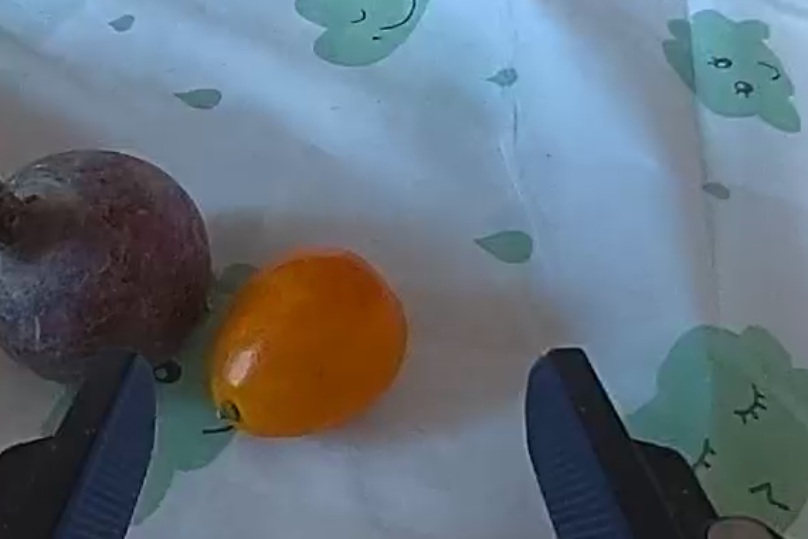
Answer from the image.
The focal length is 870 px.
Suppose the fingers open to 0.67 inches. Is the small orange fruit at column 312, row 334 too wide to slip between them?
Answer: yes
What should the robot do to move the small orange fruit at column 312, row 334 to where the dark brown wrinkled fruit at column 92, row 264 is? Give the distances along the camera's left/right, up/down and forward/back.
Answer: left: 1.6 inches; up: 0.5 inches; back: 0.1 inches
